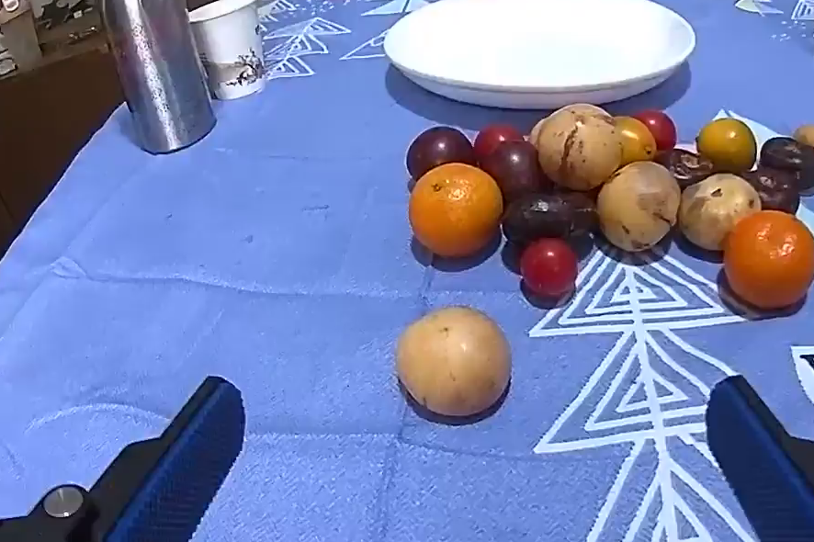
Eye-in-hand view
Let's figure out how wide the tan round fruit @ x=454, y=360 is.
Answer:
Close to 4.5 cm.
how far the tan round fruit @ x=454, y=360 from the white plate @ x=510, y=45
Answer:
Around 35.9 cm, point to point.
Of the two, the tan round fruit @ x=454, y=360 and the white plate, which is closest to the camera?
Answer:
The tan round fruit is closest.
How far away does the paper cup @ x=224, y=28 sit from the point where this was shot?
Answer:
Looks like 43.8 cm.
